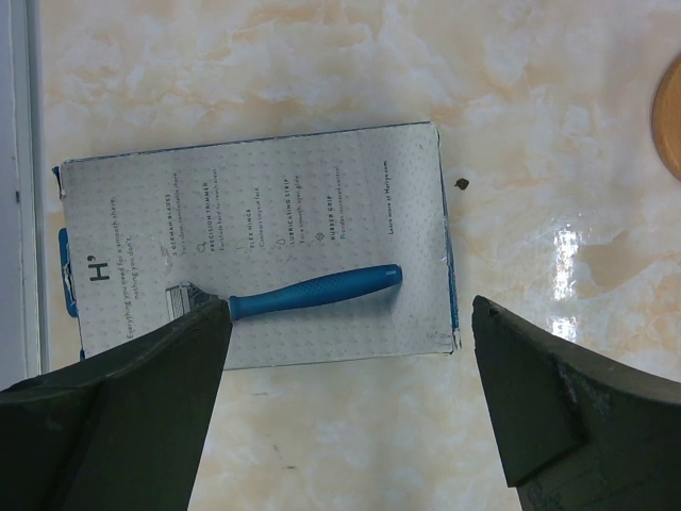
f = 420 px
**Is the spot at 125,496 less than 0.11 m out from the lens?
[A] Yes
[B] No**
[A]

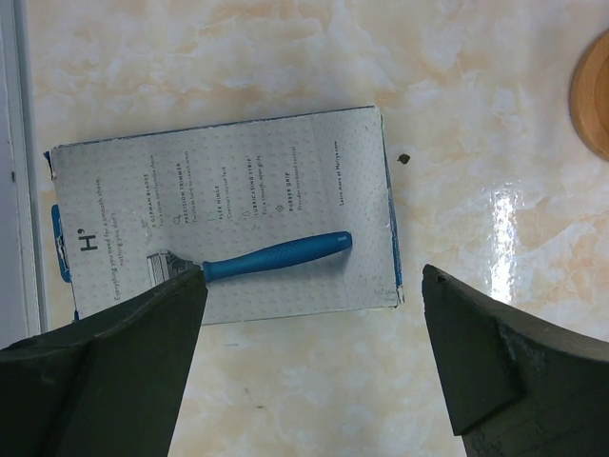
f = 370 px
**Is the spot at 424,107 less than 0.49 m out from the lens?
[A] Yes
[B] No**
[A]

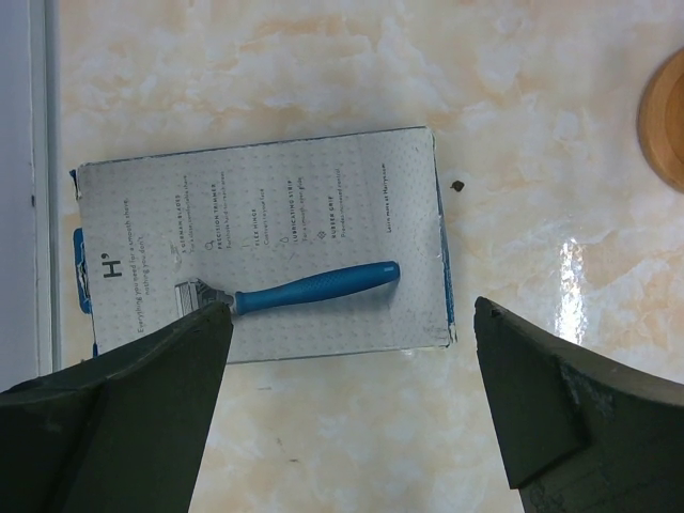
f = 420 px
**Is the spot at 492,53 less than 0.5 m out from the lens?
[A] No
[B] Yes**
[B]

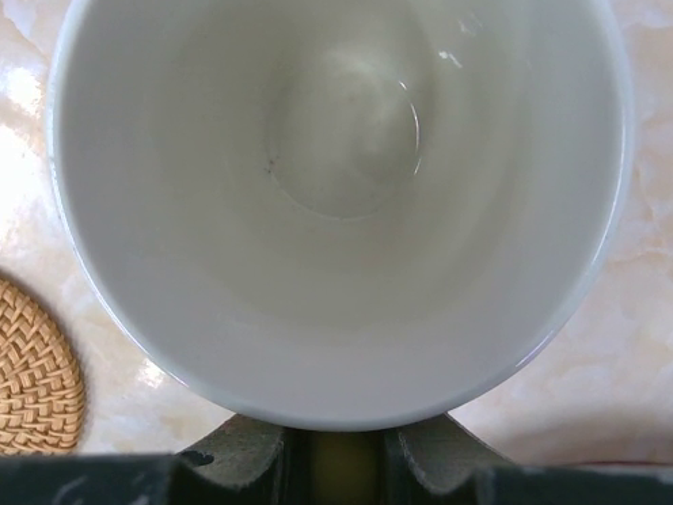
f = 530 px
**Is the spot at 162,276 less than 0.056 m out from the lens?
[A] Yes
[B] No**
[B]

